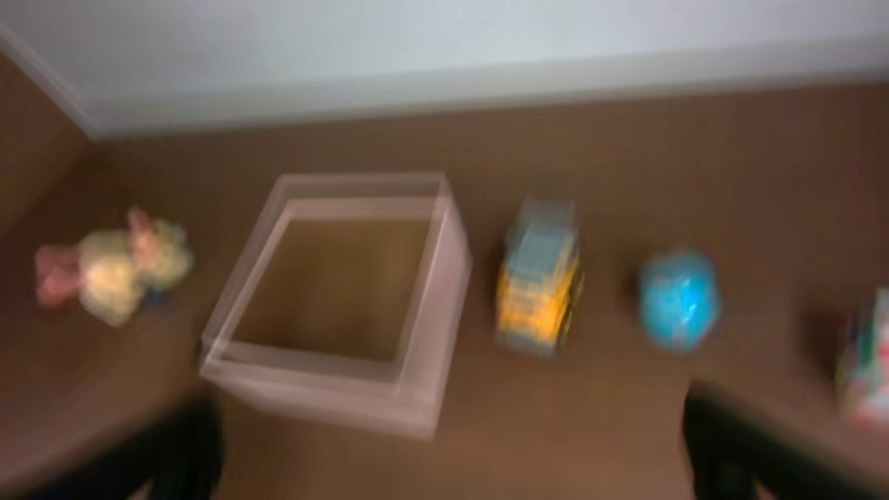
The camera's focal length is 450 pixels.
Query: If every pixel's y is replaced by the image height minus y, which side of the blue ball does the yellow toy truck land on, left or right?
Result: Left.
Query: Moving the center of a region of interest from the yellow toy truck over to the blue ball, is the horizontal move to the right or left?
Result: Right.
